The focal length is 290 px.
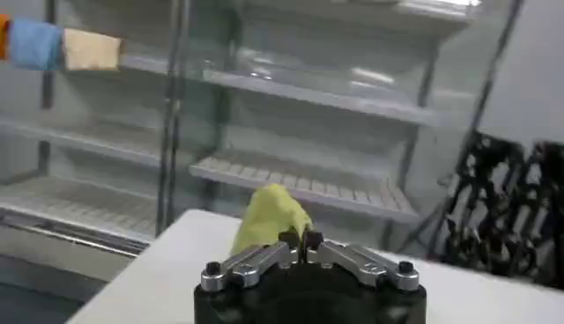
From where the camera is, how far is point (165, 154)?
3.295 feet

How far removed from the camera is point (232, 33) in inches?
53.40

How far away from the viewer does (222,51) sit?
1285 mm

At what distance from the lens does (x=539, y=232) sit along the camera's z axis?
1321 millimetres

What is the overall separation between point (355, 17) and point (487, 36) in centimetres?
46.7

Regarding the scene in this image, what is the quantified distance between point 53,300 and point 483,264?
5.993 feet

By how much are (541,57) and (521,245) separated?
95.8cm

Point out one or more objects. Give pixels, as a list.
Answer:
- green cloth [270, 211]

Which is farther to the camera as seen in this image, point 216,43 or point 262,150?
point 262,150

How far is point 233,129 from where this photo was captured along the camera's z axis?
1466 millimetres

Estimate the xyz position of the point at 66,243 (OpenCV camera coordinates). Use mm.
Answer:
(-955, 343, 1271)

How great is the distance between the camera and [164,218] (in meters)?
1.062

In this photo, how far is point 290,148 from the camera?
1.461m

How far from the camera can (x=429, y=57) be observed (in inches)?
52.63

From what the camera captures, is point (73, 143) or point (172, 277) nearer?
point (172, 277)

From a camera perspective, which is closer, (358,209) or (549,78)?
(358,209)

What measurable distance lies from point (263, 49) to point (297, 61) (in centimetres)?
17.5

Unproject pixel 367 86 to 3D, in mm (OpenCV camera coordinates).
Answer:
(409, -381, 1397)
